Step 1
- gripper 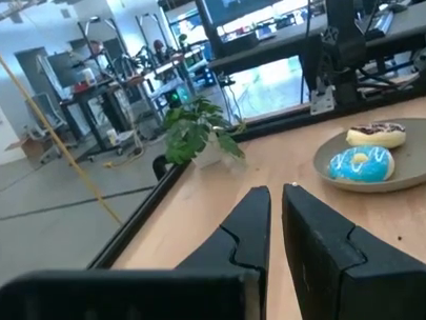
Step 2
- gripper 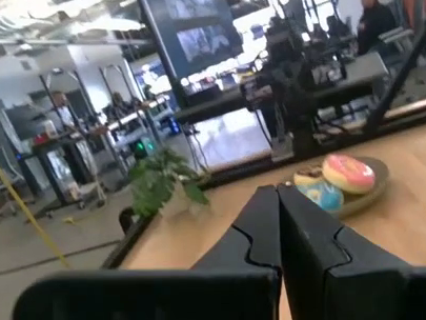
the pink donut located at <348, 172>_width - 3.3 inches
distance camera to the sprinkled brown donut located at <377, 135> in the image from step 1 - 19.2 inches
